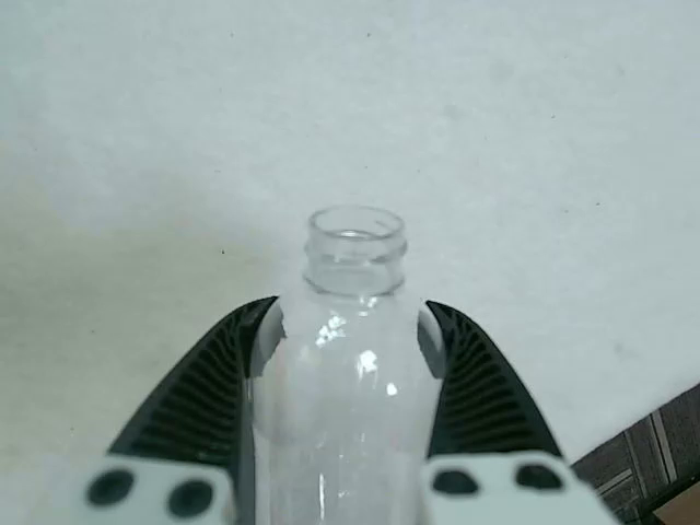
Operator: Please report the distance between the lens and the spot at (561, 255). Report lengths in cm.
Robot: Approx. 19.2 cm.
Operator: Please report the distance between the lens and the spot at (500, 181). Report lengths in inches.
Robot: Approx. 7.1 in.
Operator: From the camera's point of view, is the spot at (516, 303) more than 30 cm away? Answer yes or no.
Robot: No.
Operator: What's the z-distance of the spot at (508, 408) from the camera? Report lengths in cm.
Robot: Approx. 9.2 cm.
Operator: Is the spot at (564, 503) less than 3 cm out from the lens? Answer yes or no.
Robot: No.
